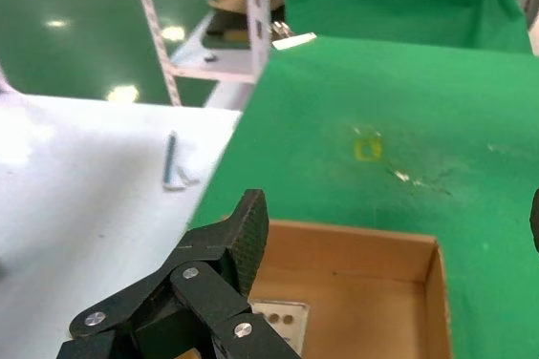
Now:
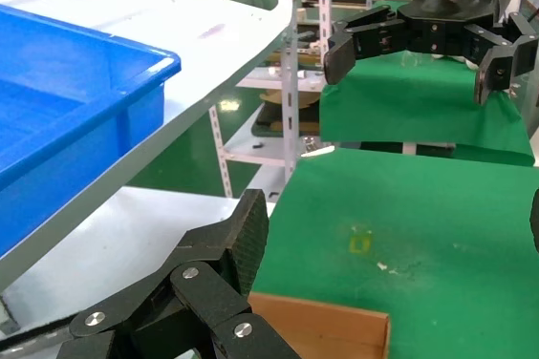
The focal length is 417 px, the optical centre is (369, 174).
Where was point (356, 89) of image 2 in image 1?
out of view
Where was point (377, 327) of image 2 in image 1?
[419, 256]
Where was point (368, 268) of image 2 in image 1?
[385, 179]
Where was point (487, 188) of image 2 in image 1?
[515, 81]
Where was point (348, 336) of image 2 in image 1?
[374, 271]
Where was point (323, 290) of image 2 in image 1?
[327, 211]
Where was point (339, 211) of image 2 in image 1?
[334, 110]
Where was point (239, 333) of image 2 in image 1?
on the gripper
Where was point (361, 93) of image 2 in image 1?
out of view
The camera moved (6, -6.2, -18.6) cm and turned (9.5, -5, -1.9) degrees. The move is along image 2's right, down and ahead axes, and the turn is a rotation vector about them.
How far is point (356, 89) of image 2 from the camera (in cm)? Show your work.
Match in image 1: out of view, so can't triangulate
Estimated depth ≈ 155.6 cm
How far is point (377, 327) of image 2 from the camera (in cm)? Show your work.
Match in image 1: (419, 256)
Lens distortion: small
Without the rotation = (419, 256) rotated by (-9.5, 5, 1.9) degrees = (456, 335)
Shift in x = 456 − 377 = 79 px
Pixels from centre = 456 − 369 = 87 px
Depth = (focal length × move right − pixels from centre × move ahead) / shift = (417 × 6 − 87 × (-18.6)) / 79 = (2502 − (-1618.2)) / 79 = 4120.2 / 79 = 52.2 cm
